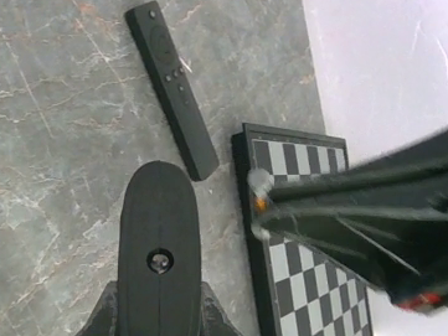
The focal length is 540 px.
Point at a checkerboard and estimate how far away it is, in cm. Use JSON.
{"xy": [312, 298], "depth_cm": 59.8}
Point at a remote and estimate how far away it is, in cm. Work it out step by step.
Location: (150, 32)
Edge pixels: (140, 5), (208, 175)
Size in the image = sqrt((208 - 140)^2 + (175 - 5)^2) = 183 px
True size ≈ 15.0 cm
Distance = focal length * true size / size in the image = 540 * 15.0 / 183 = 44.3 cm
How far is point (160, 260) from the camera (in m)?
0.10
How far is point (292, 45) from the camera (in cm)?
70.7
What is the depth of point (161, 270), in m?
0.10
